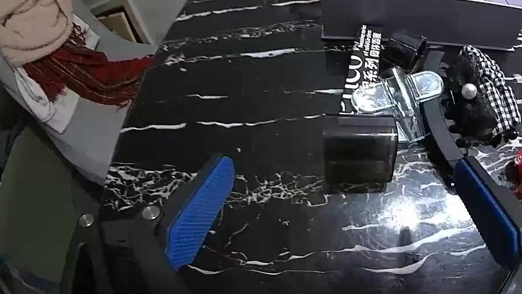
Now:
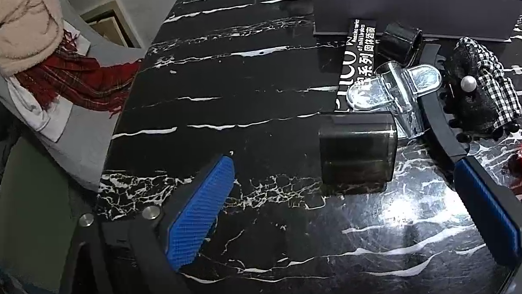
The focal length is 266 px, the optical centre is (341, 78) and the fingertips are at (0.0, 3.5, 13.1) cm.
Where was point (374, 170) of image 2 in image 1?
[376, 171]
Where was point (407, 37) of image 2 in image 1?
[412, 44]
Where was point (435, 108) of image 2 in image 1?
[436, 114]
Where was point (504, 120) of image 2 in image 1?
[502, 127]
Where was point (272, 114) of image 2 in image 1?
[280, 113]
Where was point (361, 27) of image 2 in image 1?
[368, 33]
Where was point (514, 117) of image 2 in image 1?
[513, 125]
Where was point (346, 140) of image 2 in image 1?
[350, 141]
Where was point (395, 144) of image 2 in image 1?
[396, 147]
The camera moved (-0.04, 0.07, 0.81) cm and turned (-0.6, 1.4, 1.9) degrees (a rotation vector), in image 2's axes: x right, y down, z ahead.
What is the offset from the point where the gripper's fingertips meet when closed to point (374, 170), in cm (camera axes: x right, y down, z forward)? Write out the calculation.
In image 1: (376, 171)
Lens distortion: small
Without the rotation = (376, 171) rotated by (0.6, -1.4, -1.9) degrees = (372, 167)
Disparity in y = 167 - 170 = -3 px, too small to triangulate
Depth by eye ≈ 15.1 cm
Right of the camera ≈ 2.0 cm
Down from the camera ≈ 5.5 cm
Offset = (right, down, depth) - fingertips = (2.0, 5.5, 15.1) - (0.0, 3.5, 13.1) = (2.0, 2.0, 2.0) cm
If I closed now, would that point be between the fingertips? no
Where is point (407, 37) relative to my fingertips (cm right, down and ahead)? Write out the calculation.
In image 1: (412, 44)
Lens distortion: small
Without the rotation = (412, 44) rotated by (0.6, -1.4, -1.9) degrees = (404, 39)
Disparity in x = 404 - 407 = -3 px, too small to triangulate
Depth by eye ≈ 20.4 cm
Right of the camera ≈ 5.2 cm
Down from the camera ≈ -3.3 cm
Offset = (right, down, depth) - fingertips = (5.2, -3.3, 20.4) - (0.0, 3.5, 13.1) = (5.2, -6.8, 7.3) cm
If I closed now, would that point be between the fingertips? no
